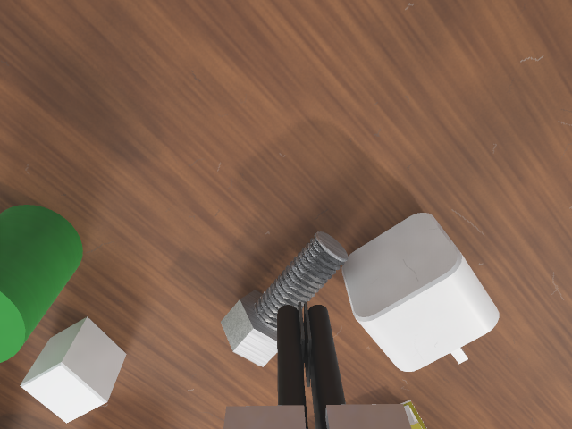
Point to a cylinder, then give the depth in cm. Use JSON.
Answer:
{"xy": [32, 269], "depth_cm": 14.5}

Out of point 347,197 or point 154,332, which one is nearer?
point 347,197

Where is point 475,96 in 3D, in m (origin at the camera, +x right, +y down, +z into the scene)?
(0.067, -0.042, 0.158)

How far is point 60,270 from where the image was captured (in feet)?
0.523

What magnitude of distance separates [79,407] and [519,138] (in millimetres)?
201

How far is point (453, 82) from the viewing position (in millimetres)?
155

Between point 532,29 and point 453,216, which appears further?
point 453,216

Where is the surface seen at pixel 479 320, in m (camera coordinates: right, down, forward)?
(0.064, 0.035, 0.148)

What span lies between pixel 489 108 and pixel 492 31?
2.6 cm

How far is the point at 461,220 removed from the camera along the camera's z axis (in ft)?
0.589

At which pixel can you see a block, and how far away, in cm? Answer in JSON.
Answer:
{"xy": [75, 371], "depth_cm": 17.2}

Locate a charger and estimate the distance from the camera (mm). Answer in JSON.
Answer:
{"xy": [417, 294], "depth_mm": 142}

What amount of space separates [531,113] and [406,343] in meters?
0.094

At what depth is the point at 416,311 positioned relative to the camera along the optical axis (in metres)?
0.145

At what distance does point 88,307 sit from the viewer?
0.192 metres

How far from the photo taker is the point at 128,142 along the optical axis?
0.527 ft

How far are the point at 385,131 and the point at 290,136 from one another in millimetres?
35

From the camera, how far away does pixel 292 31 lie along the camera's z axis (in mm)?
146

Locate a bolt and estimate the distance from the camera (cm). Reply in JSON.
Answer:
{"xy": [290, 288], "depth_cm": 16.9}

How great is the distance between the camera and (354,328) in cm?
20.2

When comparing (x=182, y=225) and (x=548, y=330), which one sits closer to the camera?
(x=182, y=225)
